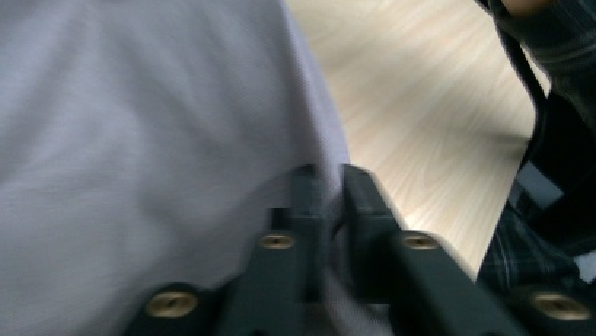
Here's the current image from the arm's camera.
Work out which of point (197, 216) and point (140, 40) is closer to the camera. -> It's point (197, 216).
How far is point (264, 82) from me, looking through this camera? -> Estimated at 201 millimetres.
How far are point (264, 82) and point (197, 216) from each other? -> Roughly 92 millimetres in a straight line.
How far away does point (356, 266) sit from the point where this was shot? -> Around 79 millimetres.
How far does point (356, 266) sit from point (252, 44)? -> Close to 172 millimetres.
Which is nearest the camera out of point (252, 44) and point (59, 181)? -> Point (59, 181), by the look of it.
